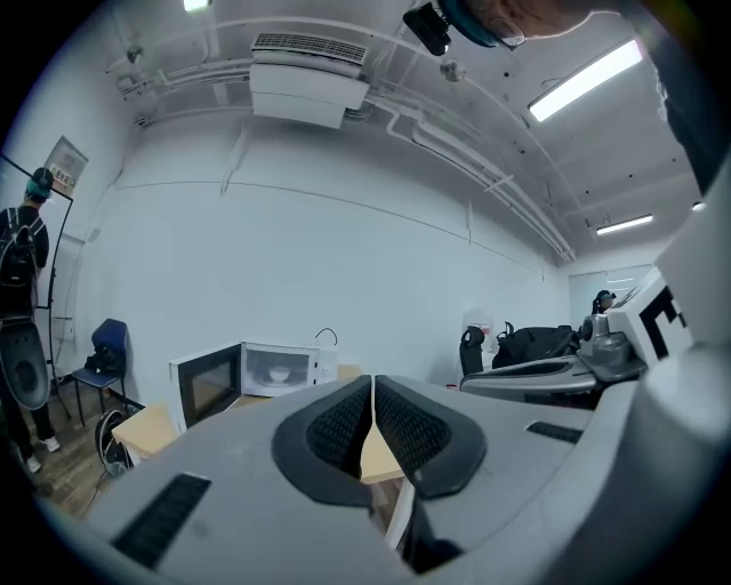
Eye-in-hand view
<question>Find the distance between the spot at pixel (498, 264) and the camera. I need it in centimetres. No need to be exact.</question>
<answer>~200 cm.</answer>
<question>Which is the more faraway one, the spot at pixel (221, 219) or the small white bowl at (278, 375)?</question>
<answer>The spot at pixel (221, 219).</answer>
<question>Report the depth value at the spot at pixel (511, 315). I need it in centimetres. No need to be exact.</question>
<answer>~200 cm.</answer>
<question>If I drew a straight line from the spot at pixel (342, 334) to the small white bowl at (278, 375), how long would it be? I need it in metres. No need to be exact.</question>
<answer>~0.60 m.</answer>
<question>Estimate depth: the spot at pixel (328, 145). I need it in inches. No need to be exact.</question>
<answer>~55 in.</answer>
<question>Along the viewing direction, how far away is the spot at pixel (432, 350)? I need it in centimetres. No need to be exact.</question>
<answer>~149 cm.</answer>
